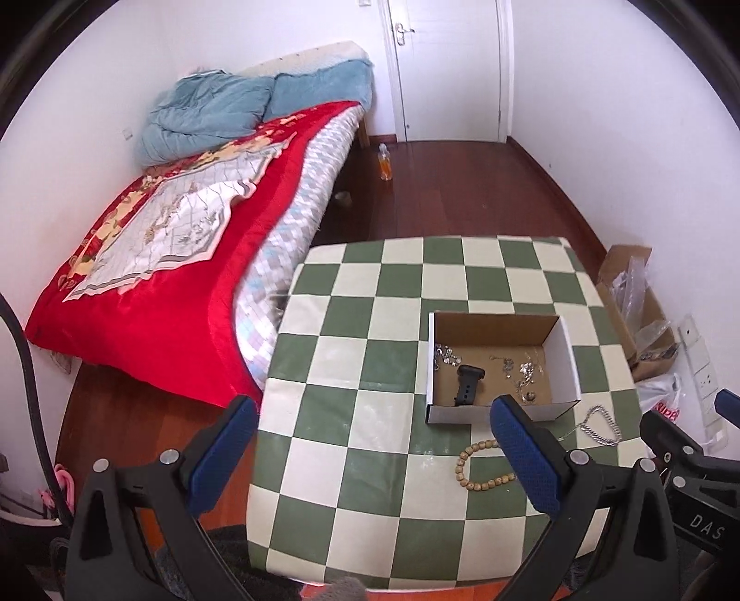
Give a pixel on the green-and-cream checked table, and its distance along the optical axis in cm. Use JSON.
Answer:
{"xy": [370, 352], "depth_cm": 40.2}

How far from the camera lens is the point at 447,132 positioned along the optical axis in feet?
6.293

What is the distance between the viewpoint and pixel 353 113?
1.269 meters

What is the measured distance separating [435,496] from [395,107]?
7.756 feet

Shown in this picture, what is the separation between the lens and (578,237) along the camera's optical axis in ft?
3.702

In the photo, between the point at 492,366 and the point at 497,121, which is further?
the point at 497,121

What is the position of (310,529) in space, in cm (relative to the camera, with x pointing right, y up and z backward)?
(-7.3, -25.6, -26.1)

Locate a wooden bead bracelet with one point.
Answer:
(477, 467)

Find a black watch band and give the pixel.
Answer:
(467, 391)

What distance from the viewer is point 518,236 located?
1.166m

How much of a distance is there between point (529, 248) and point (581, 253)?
2.983 ft

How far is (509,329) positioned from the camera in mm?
347

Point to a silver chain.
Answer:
[601, 426]

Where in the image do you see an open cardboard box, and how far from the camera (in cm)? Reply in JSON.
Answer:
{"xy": [569, 365], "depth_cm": 27.4}

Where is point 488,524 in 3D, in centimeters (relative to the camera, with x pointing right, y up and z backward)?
(13.3, -24.1, -23.8)

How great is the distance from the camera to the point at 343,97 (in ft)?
4.713

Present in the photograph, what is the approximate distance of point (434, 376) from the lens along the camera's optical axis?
0.364m

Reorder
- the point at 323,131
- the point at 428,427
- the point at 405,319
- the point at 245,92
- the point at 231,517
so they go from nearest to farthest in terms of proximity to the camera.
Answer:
the point at 428,427 → the point at 405,319 → the point at 231,517 → the point at 323,131 → the point at 245,92

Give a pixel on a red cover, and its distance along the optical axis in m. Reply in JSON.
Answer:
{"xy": [162, 278], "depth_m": 0.490}

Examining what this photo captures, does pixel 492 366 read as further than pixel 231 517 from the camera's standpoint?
No

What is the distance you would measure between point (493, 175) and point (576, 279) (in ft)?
4.668

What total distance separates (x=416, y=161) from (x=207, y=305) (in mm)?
1769

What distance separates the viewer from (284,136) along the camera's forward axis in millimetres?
1061
